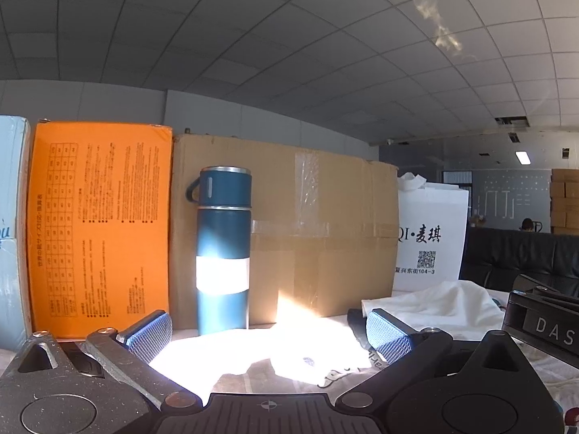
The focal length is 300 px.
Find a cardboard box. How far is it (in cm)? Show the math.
Location: (323, 213)
Edges: (283, 319), (285, 146)
Apparent size = √((285 - 283)² + (319 - 146)²) = 173 px
Physical size ≈ 27.1 cm
Distance = focal length × physical size / apparent size = 300 × 27.1 / 173 = 47.0 cm
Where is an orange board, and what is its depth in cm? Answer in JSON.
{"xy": [99, 180], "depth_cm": 33.0}
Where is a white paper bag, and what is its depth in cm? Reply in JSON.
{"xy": [433, 211], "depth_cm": 59.3}
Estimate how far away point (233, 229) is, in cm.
33.7
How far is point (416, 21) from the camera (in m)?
1.83
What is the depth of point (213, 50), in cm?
267.7
